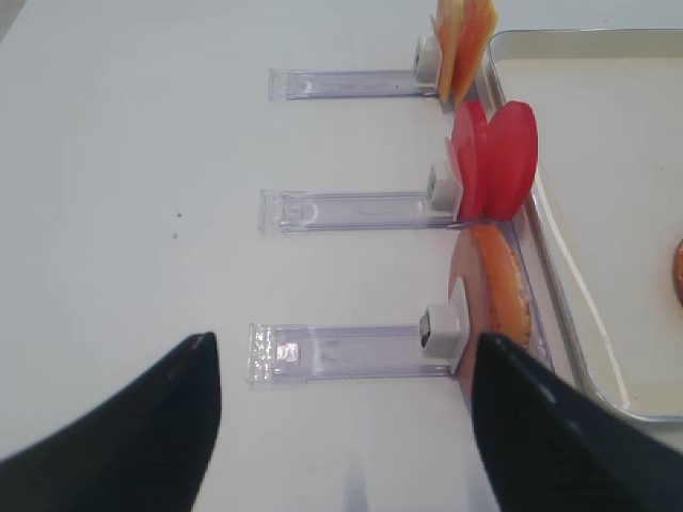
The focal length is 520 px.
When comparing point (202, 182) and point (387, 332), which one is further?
point (202, 182)

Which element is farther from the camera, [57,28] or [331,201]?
[57,28]

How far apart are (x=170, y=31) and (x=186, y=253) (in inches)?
10.95

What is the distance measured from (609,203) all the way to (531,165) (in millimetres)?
116

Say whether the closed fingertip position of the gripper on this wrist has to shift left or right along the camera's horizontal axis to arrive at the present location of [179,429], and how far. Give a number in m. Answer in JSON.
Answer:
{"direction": "left", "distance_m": 0.030}

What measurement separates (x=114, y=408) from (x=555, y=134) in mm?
436

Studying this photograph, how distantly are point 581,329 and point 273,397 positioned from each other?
0.665ft

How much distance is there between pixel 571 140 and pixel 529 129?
0.14 meters

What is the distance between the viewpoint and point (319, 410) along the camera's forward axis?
0.31 meters

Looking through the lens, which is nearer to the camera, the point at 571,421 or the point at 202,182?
the point at 571,421

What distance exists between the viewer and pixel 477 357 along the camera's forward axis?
0.376ft

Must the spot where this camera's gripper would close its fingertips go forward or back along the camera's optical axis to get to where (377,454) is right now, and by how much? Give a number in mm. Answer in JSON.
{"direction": "forward", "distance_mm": 175}

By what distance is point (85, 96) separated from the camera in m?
0.48

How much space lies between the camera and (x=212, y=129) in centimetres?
45.1

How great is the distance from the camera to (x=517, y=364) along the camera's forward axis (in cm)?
9.9

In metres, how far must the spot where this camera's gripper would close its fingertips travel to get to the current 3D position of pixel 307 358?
0.21

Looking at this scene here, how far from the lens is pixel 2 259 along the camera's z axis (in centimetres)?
37.2

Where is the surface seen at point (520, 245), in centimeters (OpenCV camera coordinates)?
(12.8, 0.9, 37.8)

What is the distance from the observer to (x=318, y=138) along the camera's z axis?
17.53 inches

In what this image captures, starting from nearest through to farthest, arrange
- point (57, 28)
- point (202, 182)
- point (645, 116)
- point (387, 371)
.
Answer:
point (387, 371), point (202, 182), point (645, 116), point (57, 28)

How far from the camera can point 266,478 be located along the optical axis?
28.9 cm

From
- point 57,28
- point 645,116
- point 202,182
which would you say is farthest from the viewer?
point 57,28

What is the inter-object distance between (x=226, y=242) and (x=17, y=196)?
17.1 centimetres

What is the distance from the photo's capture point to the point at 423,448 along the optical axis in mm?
298

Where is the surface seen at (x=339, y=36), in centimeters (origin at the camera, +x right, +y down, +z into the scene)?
(-0.3, -19.9, 53.1)

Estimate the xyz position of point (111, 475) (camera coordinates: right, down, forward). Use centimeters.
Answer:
(-3.0, 3.1, 6.8)

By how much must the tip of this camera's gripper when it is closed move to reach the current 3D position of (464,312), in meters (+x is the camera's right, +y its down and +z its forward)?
(0.065, 0.015, 0.162)
